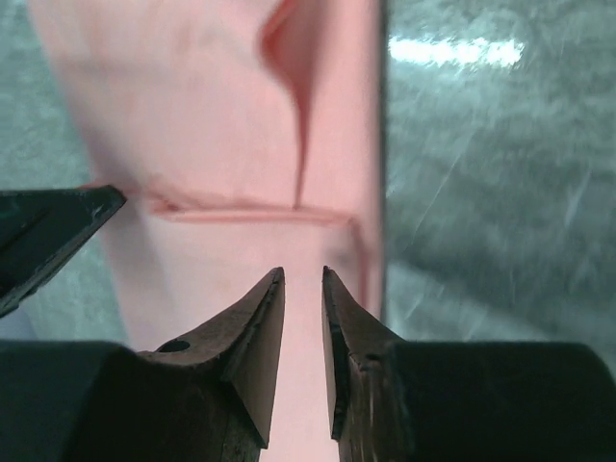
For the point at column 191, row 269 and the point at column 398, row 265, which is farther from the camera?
point at column 191, row 269

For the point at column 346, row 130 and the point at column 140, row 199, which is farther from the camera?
point at column 140, row 199

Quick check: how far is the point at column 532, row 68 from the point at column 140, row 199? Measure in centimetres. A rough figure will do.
24

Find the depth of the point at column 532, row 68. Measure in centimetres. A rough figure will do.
11

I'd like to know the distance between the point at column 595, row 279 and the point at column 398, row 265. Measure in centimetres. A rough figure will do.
7

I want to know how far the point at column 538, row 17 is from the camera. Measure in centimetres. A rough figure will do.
10

